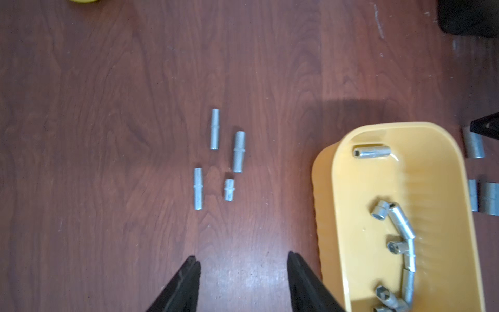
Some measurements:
Operator: Do you need to move left to be aligned with the smaller socket at pixel [229, 189]? Answer yes or no.
Robot: Yes
Operator: Is the long socket at pixel [198, 171] within a radius of 0.3m around the gripper fingertips? Answer yes or no.
Robot: Yes
Operator: Going 0.2m along the direction the fingers point: short of the smaller socket at pixel [229, 189] still? Answer yes or no.
Robot: No
